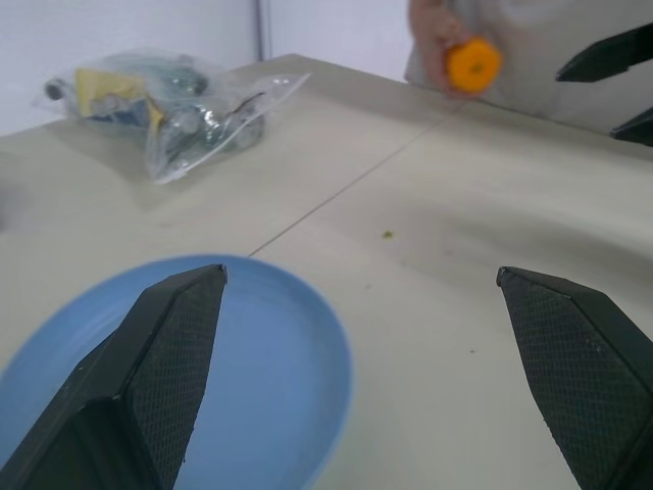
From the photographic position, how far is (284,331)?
10.75 inches

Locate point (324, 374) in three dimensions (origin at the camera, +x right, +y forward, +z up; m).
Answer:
(-0.002, 0.247, -0.078)

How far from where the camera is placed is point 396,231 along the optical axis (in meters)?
0.383

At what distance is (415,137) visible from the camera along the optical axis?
1.833 ft

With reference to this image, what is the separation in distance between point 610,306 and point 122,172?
484 millimetres

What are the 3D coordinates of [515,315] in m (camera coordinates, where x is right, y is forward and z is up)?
(0.045, 0.097, -0.017)

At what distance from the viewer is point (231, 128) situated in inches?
18.38

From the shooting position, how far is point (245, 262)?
312 mm

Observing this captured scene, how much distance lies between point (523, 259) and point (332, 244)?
16.8 cm

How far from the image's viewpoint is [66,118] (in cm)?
55.3

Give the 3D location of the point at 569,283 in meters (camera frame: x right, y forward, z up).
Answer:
(0.050, 0.083, -0.008)

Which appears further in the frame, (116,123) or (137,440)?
(116,123)

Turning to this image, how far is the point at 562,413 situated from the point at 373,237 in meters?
0.299

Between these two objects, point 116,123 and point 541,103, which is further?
point 541,103

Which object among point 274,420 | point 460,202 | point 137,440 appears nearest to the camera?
point 137,440

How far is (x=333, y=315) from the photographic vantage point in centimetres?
26.8

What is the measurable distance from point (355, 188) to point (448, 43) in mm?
221

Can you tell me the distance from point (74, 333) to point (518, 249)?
35.7 cm

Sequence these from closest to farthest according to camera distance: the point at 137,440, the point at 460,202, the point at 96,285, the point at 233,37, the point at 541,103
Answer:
1. the point at 137,440
2. the point at 96,285
3. the point at 460,202
4. the point at 541,103
5. the point at 233,37

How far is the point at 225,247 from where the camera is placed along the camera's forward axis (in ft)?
1.168

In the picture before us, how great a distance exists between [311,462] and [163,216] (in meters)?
0.278

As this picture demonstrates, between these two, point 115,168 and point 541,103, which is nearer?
point 115,168

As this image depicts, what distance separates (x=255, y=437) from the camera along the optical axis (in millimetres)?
217
